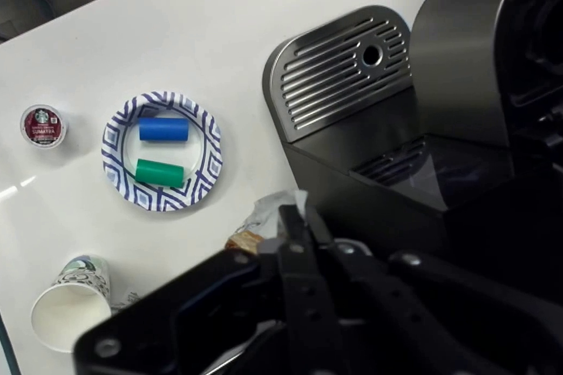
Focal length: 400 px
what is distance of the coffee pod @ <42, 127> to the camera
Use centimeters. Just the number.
45.3

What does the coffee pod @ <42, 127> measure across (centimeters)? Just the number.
5.0

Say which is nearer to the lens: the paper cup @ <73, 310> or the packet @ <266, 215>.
packet

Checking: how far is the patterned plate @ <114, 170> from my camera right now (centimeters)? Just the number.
49.1

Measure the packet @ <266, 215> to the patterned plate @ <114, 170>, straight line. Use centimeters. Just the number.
35.7

